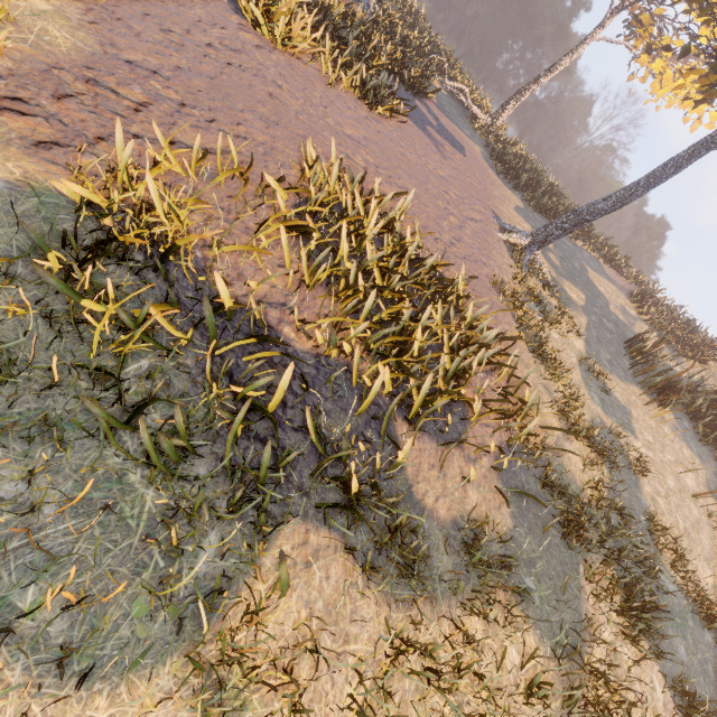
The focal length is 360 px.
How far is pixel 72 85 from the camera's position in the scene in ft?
16.1

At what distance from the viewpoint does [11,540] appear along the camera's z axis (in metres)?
2.36

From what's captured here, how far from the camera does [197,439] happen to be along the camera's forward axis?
339cm

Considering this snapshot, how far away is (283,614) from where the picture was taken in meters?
3.10

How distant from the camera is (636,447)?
33.0 ft

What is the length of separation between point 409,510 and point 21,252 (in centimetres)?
479

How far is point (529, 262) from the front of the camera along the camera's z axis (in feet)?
45.9

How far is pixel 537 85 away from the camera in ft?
73.3

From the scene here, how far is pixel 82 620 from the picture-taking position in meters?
2.37

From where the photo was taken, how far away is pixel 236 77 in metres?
7.51

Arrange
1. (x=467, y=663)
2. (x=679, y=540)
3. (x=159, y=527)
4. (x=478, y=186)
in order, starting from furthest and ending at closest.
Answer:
(x=478, y=186)
(x=679, y=540)
(x=467, y=663)
(x=159, y=527)

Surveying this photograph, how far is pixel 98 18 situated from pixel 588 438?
1297 cm

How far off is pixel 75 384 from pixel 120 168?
2564 millimetres

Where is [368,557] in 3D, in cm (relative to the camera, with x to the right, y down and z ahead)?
(10, 201, 362)

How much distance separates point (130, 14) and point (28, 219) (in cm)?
624

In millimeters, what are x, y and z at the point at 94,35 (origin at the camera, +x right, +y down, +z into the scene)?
(-4329, -5304, 5883)

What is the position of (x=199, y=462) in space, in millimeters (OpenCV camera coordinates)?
(-1461, 955, 3305)

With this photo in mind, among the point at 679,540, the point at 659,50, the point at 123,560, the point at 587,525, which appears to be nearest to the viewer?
the point at 123,560

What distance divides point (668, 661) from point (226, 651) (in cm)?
744

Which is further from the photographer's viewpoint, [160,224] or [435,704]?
[160,224]

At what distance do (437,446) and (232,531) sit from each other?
3055mm

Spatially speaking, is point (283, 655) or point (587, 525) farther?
point (587, 525)

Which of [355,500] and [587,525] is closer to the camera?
[355,500]
